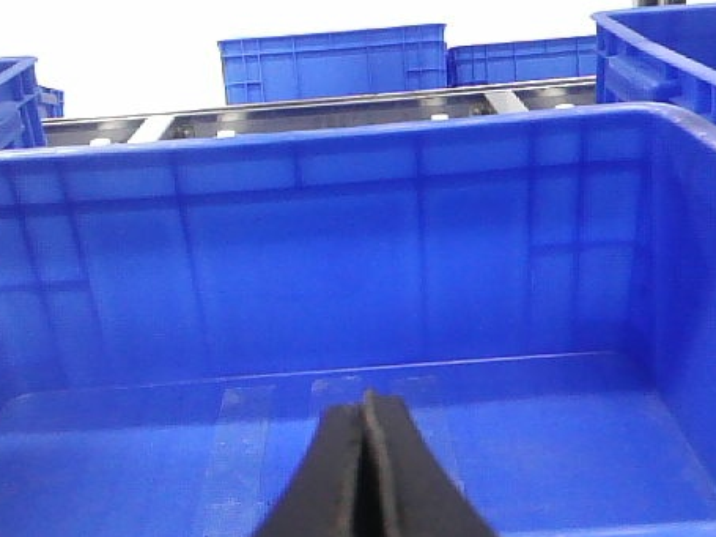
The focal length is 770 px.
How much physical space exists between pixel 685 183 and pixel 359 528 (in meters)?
0.366

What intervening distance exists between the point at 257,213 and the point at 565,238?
0.185 metres

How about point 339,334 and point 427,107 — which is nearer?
point 339,334

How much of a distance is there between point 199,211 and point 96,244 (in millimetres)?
65

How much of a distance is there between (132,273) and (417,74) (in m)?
1.108

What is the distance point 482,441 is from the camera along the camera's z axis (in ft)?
1.433

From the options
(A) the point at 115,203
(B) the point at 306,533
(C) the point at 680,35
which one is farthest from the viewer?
(C) the point at 680,35

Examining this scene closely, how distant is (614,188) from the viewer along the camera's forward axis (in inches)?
17.89

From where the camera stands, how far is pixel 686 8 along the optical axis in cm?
73.7

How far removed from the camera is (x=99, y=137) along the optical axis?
109.6cm

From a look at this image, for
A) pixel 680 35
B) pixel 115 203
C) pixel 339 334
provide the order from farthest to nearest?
1. pixel 680 35
2. pixel 339 334
3. pixel 115 203

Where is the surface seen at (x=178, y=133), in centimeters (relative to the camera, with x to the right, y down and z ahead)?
(-25.5, -19.3, 109.6)

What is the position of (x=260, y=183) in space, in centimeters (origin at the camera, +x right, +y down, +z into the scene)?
(-5.6, -4.9, 44.3)

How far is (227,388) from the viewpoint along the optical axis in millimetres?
493

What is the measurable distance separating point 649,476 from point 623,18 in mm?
492

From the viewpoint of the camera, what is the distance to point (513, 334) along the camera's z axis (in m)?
0.493

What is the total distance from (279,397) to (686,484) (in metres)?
0.232

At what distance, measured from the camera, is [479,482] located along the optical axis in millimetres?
411

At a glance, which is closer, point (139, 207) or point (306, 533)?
point (306, 533)

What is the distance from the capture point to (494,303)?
0.483 meters

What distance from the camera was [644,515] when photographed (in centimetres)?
38.2

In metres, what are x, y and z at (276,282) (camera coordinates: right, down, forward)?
(-0.050, 0.009, 0.471)

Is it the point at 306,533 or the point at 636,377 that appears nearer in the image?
the point at 306,533
